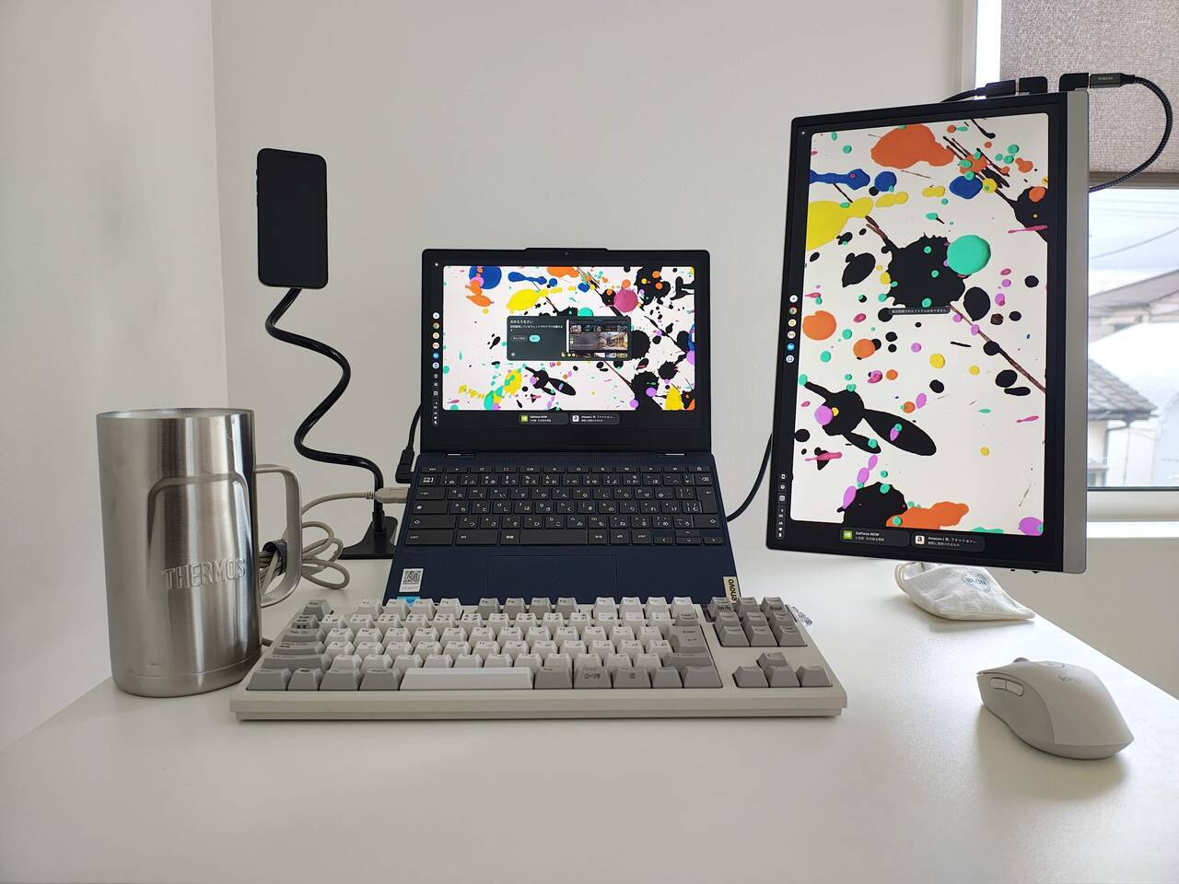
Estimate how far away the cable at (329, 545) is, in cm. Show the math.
Edge pixels: (262, 591), (405, 487)
True span ~ 16.2 cm
Span in the image = sqrt((405 - 262)**2 + (591 - 487)**2) = 177 px
Focal length ~ 850 px
Distance = focal length * true span / span in the image = 850 * 16.2 / 177 = 77.8 cm
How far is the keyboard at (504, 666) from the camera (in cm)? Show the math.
Edge pixels: (236, 690), (844, 690)
True span ~ 40.6 cm
Span in the image = 844 - 236 = 608 px
Distance = focal length * true span / span in the image = 850 * 40.6 / 608 = 56.8 cm
